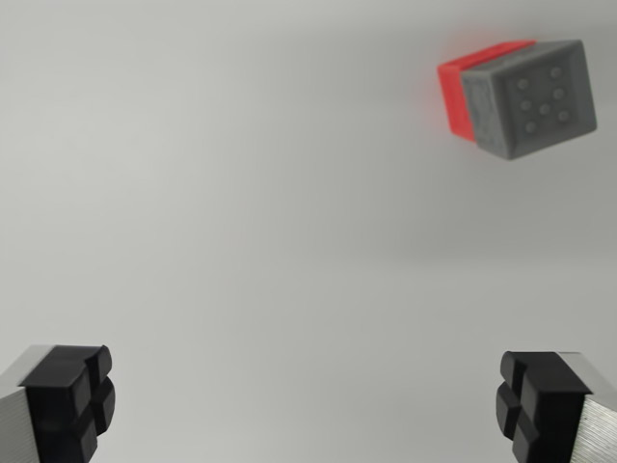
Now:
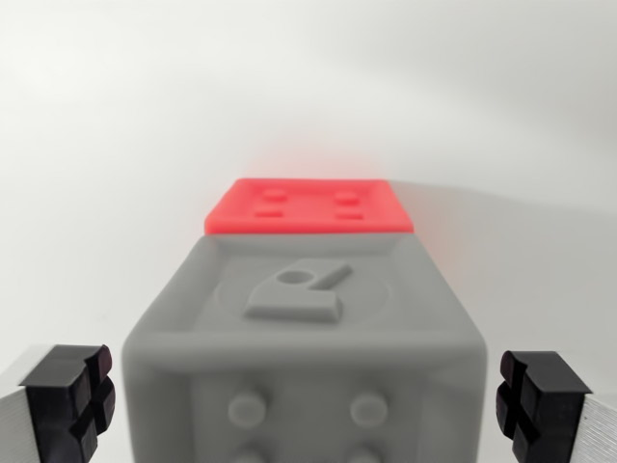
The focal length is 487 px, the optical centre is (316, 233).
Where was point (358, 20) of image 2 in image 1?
out of view
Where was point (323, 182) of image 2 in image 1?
[477, 53]
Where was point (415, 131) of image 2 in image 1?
[510, 16]
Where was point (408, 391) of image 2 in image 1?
[565, 62]
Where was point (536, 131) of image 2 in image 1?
out of view
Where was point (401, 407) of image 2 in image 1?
[564, 68]
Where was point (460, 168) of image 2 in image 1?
[535, 25]
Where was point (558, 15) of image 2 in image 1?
out of view
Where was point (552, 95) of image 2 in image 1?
out of view
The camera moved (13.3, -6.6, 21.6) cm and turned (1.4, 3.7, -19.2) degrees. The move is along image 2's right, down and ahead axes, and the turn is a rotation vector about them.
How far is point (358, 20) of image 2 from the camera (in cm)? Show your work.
Match in image 1: out of view, so can't triangulate
Depth by eye ≈ 15.9 cm
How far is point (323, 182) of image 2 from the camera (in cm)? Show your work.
Match in image 1: (477, 53)
Lens distortion: small
Corrected for the turn = (477, 53) rotated by (-1.4, -3.7, 19.2) degrees = (489, 126)
Parallax in x = 489 - 323 = 166 px
Pixels from centre = 489 - 316 = 173 px
Depth = (focal length * move right - pixels from centre * move ahead) / parallax = (487 * 13.3 - 173 * 21.6) / 166 = (6477.1 - 3736.8) / 166 = 2740.3 / 166 = 16.5 cm
